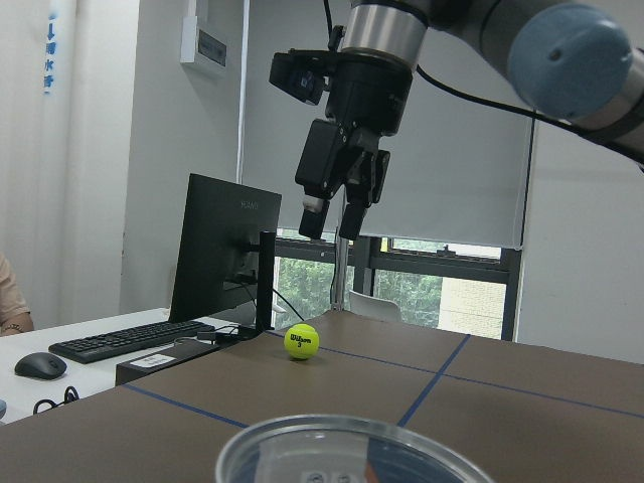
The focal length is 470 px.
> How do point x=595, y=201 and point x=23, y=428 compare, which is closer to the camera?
point x=23, y=428
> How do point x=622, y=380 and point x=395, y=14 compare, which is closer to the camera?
point x=395, y=14
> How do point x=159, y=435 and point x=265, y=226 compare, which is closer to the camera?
point x=159, y=435
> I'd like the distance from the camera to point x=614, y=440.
656 millimeters
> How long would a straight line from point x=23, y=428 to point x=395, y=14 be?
616 millimeters
